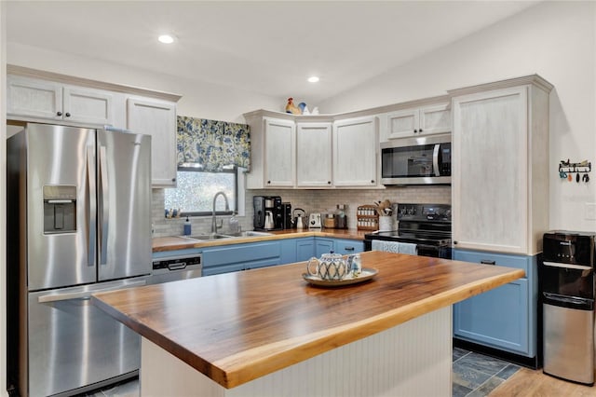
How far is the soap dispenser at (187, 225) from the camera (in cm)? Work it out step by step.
Edges: (187, 216), (187, 235)
Physical span ≈ 19.5 cm
Apparent span = 235 - 216 = 19 px
Focal length ≈ 400 px
Depth = focal length · physical span / apparent span = 400 · 19.5 / 19 = 410.5 cm
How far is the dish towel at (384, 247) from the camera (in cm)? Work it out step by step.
Edges: (371, 244), (400, 247)
Physical span ≈ 28.1 cm
Apparent span = √((400 - 371)² + (247 - 244)²) = 29 px
Depth = focal length · physical span / apparent span = 400 · 28.1 / 29 = 387.6 cm
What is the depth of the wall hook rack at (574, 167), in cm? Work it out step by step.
Edges: (558, 166), (591, 166)
Physical span ≈ 26.3 cm
Apparent span = 591 - 558 = 33 px
Depth = focal length · physical span / apparent span = 400 · 26.3 / 33 = 318.8 cm
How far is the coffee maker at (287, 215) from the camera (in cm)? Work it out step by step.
Edges: (286, 202), (288, 229)
Physical span ≈ 32.2 cm
Apparent span = √((288 - 286)² + (229 - 202)²) = 27 px
Depth = focal length · physical span / apparent span = 400 · 32.2 / 27 = 477.0 cm
